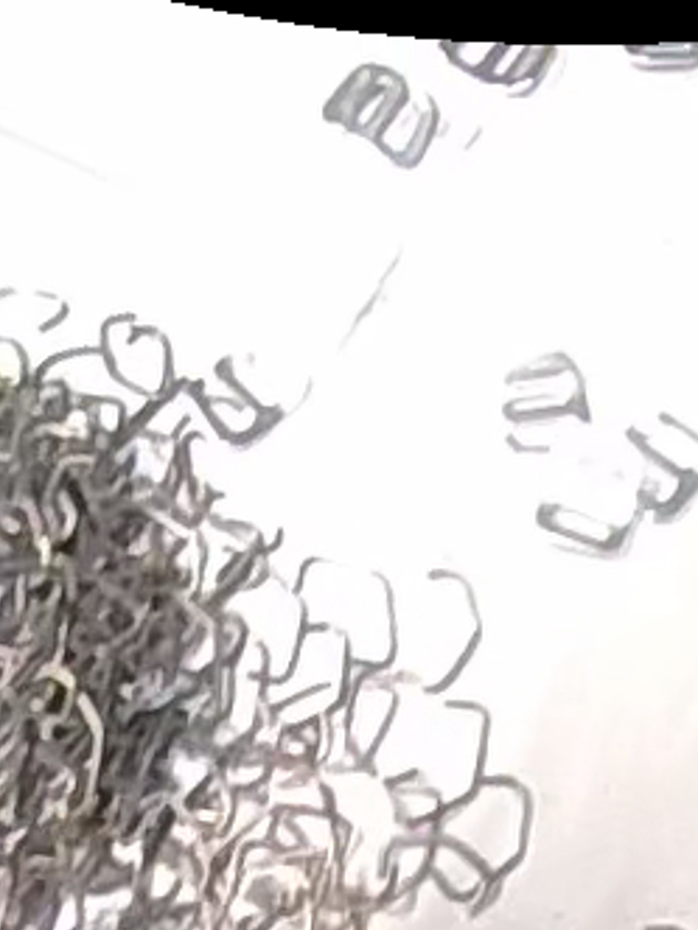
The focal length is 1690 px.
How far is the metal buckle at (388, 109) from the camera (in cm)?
51.0
